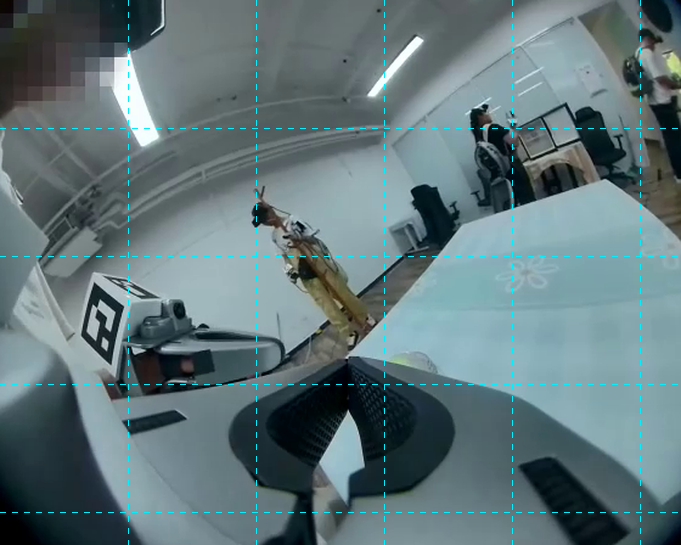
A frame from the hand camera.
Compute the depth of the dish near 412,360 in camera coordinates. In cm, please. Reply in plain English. Its depth is about 33 centimeters.
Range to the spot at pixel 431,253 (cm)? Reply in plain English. I'd say 299 centimeters.
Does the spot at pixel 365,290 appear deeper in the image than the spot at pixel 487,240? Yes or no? yes
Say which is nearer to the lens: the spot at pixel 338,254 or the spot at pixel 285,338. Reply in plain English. The spot at pixel 285,338 is closest.
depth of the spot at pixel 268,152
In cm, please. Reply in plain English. The depth is 230 centimeters.
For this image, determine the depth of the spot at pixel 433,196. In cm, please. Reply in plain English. Maybe 247 centimeters.
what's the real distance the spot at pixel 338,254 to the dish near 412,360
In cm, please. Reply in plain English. Just about 274 centimeters.
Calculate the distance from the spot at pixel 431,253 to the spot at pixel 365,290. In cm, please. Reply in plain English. Close to 133 centimeters.
